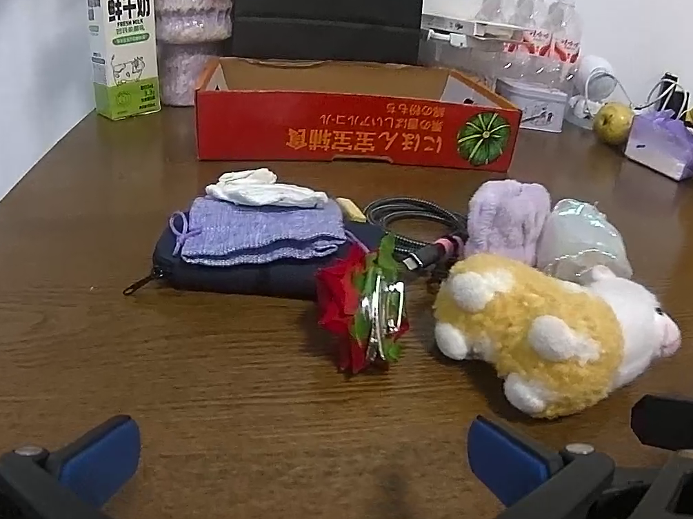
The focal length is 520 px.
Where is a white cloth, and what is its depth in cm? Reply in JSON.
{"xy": [262, 193], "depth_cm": 31.9}
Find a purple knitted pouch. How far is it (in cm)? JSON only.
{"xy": [255, 238], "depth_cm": 28.4}
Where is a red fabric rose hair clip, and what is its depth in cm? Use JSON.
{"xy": [364, 309], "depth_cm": 24.0}
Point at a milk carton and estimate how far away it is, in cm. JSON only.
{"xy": [121, 34], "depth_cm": 56.6}
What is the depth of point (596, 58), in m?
0.728
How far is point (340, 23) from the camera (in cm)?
62.9
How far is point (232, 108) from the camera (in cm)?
45.6
